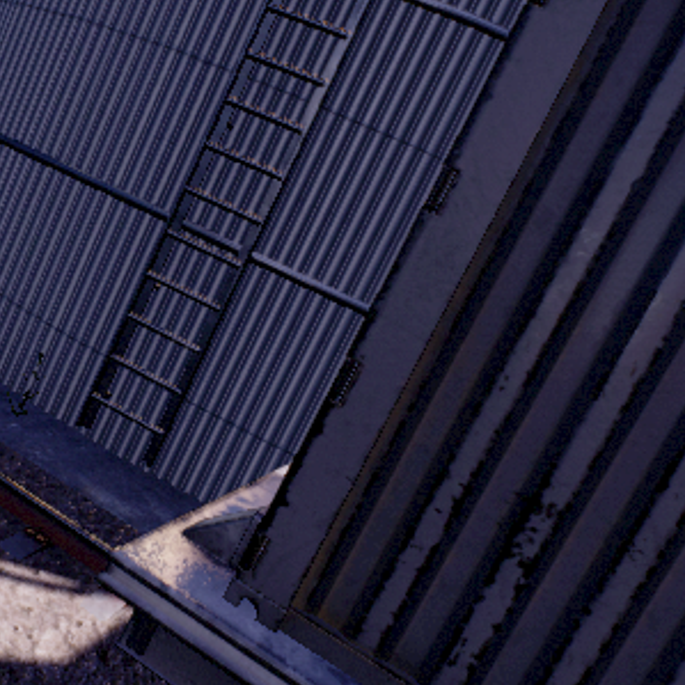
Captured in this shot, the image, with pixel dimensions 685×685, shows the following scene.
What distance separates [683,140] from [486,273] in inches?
26.5

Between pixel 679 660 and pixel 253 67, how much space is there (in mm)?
6981

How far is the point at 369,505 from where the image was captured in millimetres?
2610

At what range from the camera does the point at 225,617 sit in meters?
2.50

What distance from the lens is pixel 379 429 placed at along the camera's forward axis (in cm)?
254

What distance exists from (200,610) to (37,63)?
8.76 metres

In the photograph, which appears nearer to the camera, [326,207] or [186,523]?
[186,523]

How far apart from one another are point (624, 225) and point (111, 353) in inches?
255

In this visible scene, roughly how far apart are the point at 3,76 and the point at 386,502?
9.25m

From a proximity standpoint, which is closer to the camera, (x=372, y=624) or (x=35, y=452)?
(x=372, y=624)

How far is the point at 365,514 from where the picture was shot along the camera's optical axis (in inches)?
103

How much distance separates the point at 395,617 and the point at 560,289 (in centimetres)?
121

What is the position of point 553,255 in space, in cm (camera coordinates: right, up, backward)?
(64, 27, -253)

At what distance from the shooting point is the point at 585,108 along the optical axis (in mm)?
2547

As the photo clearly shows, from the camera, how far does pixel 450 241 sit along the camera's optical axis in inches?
99.5

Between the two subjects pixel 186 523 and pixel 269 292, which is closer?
pixel 186 523

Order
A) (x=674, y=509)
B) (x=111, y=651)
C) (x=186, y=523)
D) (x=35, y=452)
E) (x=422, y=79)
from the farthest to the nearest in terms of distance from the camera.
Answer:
1. (x=422, y=79)
2. (x=35, y=452)
3. (x=111, y=651)
4. (x=186, y=523)
5. (x=674, y=509)

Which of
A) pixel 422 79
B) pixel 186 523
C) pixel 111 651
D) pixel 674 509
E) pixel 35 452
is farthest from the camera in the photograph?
pixel 422 79

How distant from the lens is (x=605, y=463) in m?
2.50

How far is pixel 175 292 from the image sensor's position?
825 cm

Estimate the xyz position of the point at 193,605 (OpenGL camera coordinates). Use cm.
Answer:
(-52, -91, -246)

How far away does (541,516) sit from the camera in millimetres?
2497

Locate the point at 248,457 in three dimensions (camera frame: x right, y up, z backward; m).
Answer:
(-1.12, -1.31, -8.30)
